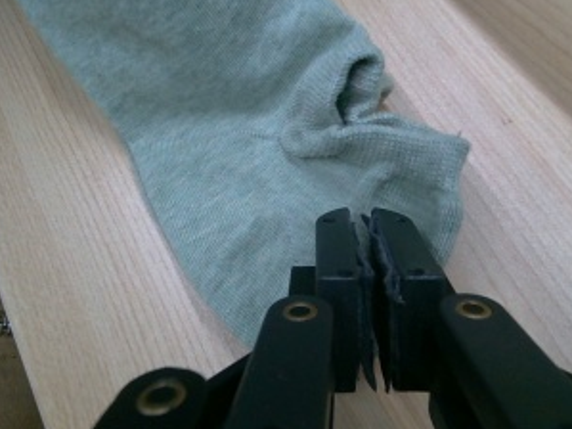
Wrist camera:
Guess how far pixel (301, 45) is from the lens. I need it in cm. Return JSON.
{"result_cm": 11.9}

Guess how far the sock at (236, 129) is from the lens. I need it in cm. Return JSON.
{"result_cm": 12.8}

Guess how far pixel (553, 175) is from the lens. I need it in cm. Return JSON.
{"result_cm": 11.2}

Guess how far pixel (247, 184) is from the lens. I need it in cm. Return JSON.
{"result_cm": 11.6}

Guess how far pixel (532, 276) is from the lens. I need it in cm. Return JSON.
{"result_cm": 10.6}

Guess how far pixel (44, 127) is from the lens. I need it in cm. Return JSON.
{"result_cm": 15.3}

